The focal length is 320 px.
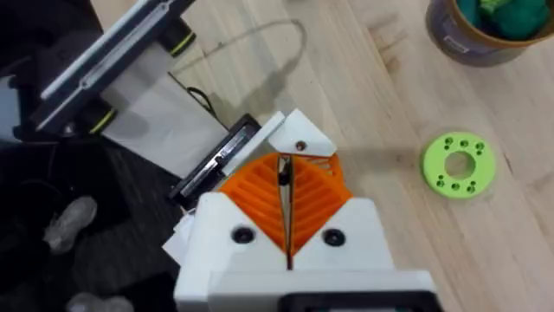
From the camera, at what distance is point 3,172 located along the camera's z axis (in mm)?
1495

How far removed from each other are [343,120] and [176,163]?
26.6 centimetres

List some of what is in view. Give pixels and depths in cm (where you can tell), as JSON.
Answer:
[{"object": "yellow-orange bucket", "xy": [485, 39], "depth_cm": 33.7}, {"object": "lime-green disc", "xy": [459, 165], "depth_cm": 42.7}, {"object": "thin dark screw", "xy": [283, 170]}]

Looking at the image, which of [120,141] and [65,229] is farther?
[65,229]

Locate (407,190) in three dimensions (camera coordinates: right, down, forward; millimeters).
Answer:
(175, 54, 438)

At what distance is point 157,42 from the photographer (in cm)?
17.8

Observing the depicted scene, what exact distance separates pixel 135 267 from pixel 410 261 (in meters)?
1.375

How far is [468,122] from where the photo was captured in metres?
0.426

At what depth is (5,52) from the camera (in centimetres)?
141.4

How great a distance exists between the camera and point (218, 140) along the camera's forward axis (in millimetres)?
269

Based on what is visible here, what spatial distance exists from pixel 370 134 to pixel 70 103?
363 mm

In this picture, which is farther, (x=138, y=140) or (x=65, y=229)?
(x=65, y=229)

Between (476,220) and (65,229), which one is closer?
(476,220)

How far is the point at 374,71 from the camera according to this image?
0.440 metres

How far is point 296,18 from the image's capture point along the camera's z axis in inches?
17.84

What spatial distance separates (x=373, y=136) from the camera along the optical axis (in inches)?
17.40

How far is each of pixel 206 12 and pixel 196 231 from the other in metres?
0.431

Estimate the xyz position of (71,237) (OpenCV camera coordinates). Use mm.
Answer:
(-946, 391, 1428)
